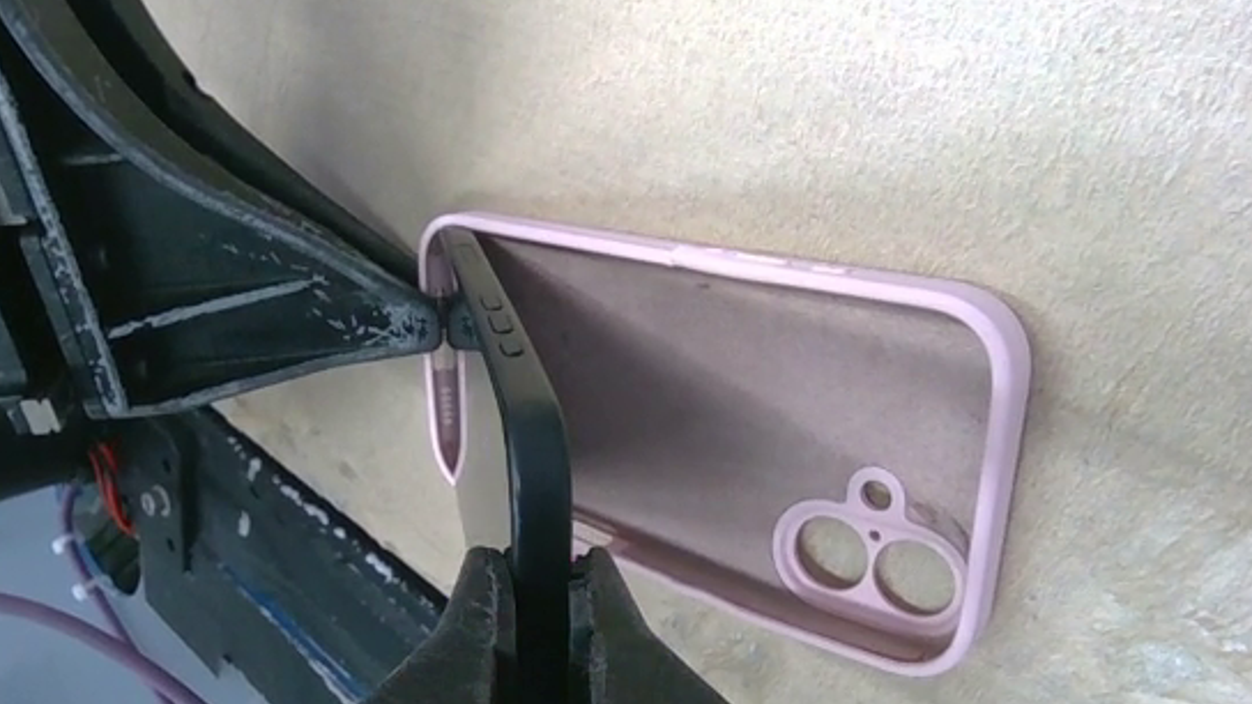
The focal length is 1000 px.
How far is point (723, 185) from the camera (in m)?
0.201
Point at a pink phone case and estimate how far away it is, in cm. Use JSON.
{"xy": [795, 394], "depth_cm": 20.4}
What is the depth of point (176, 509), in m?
0.410
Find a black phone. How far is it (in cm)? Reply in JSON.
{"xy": [516, 491], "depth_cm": 12.4}
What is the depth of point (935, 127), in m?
0.169
